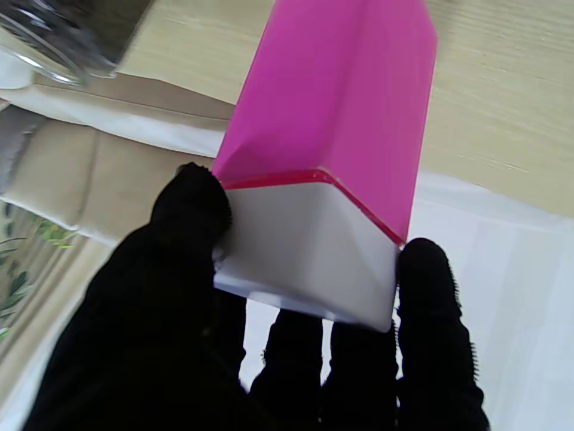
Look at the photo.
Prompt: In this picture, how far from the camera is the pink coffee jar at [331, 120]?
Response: That's 10.3 cm.

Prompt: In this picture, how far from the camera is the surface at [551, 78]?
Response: That's 25.5 cm.

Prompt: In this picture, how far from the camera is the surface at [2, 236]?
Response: That's 67.4 cm.

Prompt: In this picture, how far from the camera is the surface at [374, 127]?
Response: That's 11.4 cm.

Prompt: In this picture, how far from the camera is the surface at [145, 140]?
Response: That's 65.1 cm.

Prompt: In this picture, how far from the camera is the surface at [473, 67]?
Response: That's 27.8 cm.

